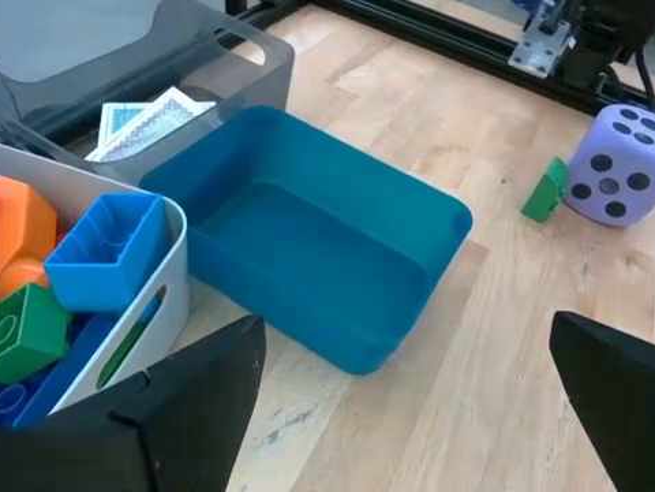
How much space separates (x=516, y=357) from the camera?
0.30m

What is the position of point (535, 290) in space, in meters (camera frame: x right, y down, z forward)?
(0.165, 0.035, 0.335)

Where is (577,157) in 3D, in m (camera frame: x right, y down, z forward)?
(0.227, -0.080, 0.382)

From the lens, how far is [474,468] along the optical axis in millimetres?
250

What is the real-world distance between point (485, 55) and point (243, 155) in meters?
0.36

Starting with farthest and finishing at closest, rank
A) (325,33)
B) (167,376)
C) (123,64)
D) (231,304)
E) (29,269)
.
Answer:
(325,33)
(123,64)
(231,304)
(29,269)
(167,376)

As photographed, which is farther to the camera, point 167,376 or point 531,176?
point 531,176

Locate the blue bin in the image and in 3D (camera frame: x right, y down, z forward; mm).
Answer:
(321,274), at (-4, 21, 327)

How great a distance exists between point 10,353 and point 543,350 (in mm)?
307

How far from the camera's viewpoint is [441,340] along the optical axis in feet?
0.99

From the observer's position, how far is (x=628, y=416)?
75 mm

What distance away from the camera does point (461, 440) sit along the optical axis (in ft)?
0.85

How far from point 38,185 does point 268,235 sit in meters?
0.15

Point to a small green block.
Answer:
(546, 192)

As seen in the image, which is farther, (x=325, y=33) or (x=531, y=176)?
(x=325, y=33)

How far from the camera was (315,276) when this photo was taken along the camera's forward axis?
32.5cm

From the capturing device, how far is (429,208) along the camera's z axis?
30.7 cm

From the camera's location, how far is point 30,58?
75.94 inches

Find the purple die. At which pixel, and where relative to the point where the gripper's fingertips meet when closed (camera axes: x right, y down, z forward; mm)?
(624,163), offset (233, -91, 247)

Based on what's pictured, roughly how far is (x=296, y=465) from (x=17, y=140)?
0.25 m
